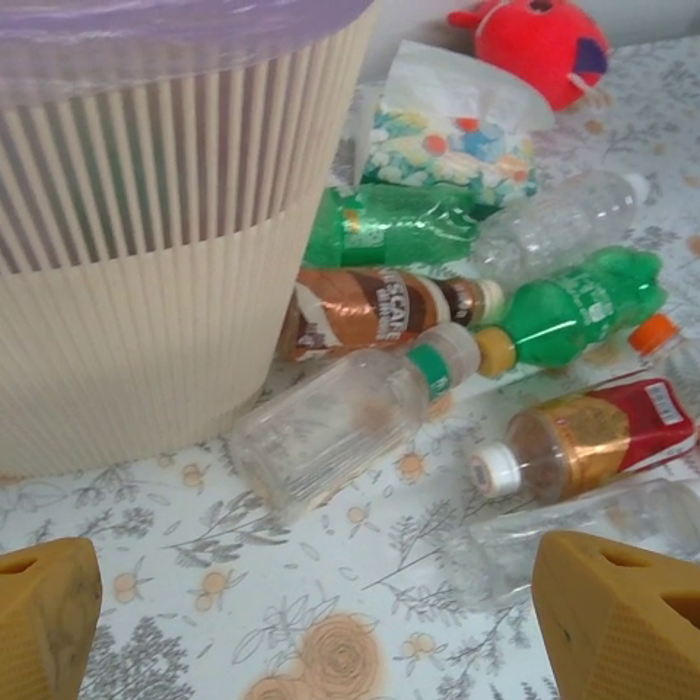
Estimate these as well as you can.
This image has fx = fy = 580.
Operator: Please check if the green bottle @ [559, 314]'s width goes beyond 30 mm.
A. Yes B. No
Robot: A
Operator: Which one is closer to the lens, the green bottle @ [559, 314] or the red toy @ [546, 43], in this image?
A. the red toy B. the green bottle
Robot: B
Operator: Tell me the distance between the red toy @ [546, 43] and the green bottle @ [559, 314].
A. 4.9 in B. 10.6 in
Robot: B
